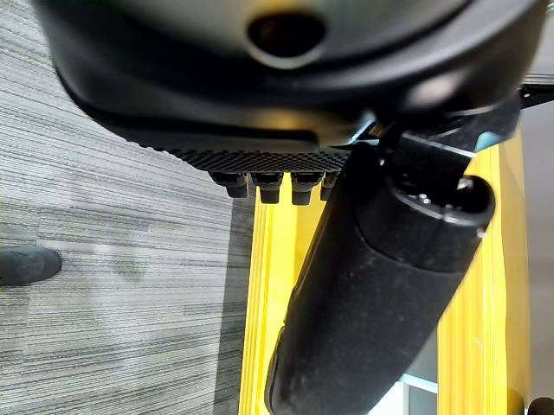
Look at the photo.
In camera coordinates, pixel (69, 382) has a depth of 47.9 cm.
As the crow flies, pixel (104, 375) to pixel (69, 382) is 5.5 cm.
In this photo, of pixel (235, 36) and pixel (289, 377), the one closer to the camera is pixel (235, 36).
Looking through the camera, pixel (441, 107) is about 5.3 cm away.
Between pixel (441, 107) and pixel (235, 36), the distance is 4.1 cm.
